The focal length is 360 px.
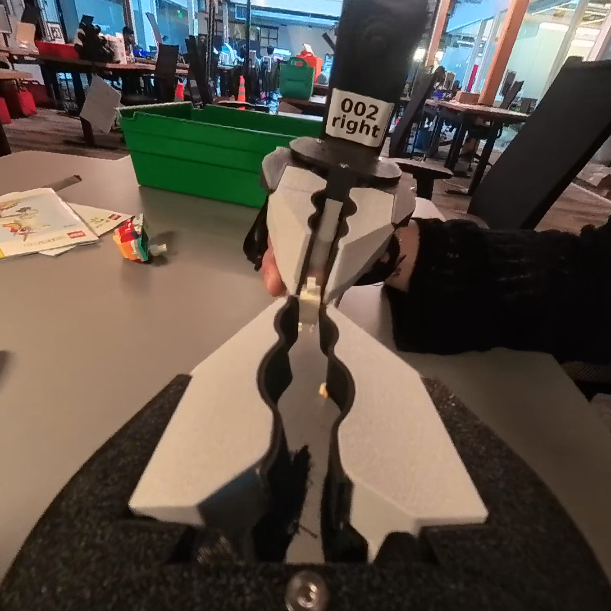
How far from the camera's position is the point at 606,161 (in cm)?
465.3

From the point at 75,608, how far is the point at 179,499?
2.0 centimetres

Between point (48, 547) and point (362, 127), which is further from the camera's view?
point (362, 127)

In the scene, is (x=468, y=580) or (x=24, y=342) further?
(x=24, y=342)

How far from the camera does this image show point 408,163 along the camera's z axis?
123.8cm

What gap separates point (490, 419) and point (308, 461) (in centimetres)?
13.1

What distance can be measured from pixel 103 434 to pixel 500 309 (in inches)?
11.87

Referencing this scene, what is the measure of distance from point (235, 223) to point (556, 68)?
671.6 centimetres

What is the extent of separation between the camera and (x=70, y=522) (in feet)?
0.190

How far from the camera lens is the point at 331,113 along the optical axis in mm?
250

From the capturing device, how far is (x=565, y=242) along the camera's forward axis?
32.9cm

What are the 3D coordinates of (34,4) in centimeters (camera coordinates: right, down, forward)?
(-367.5, -402.1, 539.4)

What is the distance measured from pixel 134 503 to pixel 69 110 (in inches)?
257.44

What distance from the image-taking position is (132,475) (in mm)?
66

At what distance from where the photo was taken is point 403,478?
6.7 cm

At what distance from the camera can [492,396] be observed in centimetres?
25.7

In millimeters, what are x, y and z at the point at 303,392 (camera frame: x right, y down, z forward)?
(-2, 60, 240)

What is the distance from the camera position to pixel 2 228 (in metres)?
0.400

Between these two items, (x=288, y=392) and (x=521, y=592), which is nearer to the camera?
(x=521, y=592)

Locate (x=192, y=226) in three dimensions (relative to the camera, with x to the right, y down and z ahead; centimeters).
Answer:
(-14.3, -9.5, 47.2)

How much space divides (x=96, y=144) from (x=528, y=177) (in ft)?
14.581
